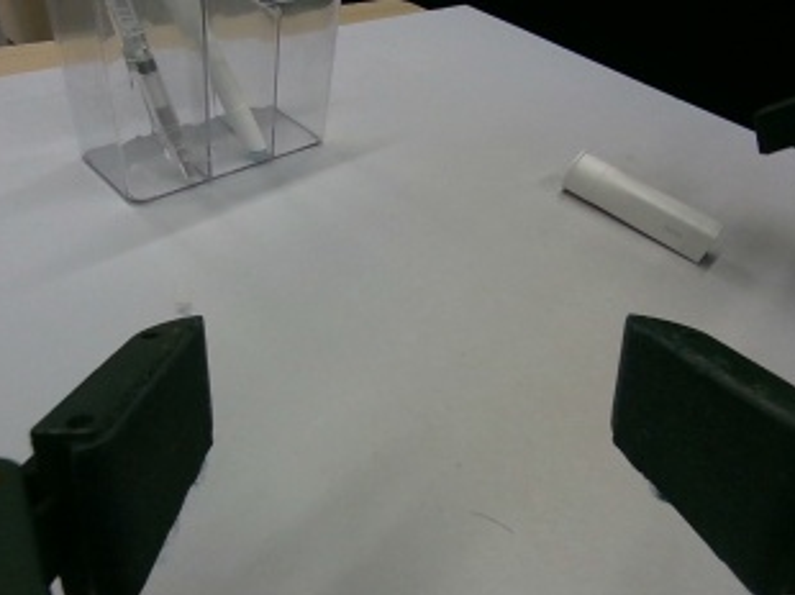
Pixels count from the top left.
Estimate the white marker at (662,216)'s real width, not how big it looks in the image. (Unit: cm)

about 2.2 centimeters

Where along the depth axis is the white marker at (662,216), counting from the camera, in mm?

about 308 millimeters

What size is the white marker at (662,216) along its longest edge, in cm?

about 8.7 centimeters

